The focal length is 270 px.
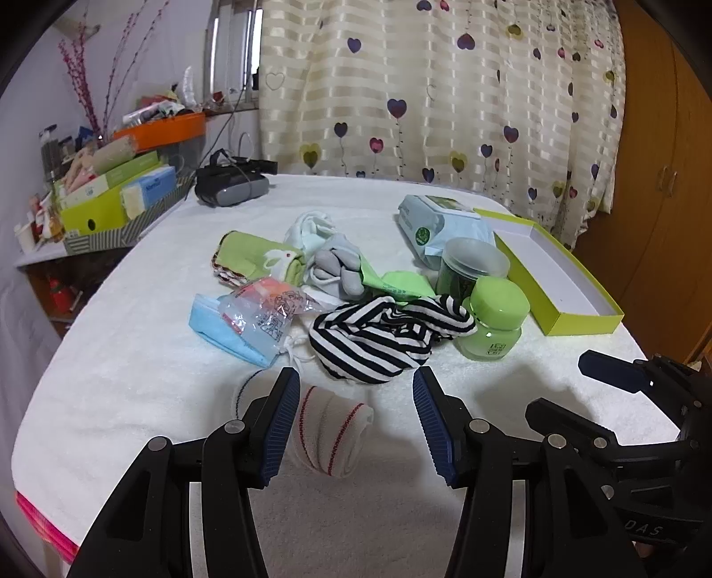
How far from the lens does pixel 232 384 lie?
184mm

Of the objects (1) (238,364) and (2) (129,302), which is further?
(2) (129,302)

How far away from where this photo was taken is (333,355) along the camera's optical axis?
0.614 ft

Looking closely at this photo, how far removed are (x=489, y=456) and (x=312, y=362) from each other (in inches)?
6.37

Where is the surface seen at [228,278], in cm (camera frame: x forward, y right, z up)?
(25.2, -12.6, 2.4)

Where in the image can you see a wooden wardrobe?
[659, 178]

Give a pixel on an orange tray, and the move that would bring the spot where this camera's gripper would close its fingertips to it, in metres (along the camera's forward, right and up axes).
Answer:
(164, 128), offset (0.361, -0.511, 0.500)

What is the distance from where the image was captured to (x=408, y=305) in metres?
0.211

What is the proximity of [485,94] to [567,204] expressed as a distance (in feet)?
1.861

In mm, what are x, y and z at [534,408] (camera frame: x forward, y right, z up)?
(112, 92, -55)

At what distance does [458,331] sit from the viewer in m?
0.182

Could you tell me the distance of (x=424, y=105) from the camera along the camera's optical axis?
2.017 feet

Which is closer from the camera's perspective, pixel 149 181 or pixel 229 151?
pixel 149 181

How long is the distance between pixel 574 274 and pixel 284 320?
437mm

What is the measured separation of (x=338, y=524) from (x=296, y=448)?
5.7 cm

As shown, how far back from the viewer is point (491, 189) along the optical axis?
84.0 cm

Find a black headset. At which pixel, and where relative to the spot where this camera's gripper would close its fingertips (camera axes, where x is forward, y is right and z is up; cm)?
[229, 181], offset (30.0, -23.0, 25.6)

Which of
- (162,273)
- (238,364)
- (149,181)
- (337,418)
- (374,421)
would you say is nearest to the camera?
(337,418)

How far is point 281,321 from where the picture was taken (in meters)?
0.188

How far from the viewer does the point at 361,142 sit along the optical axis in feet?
2.298
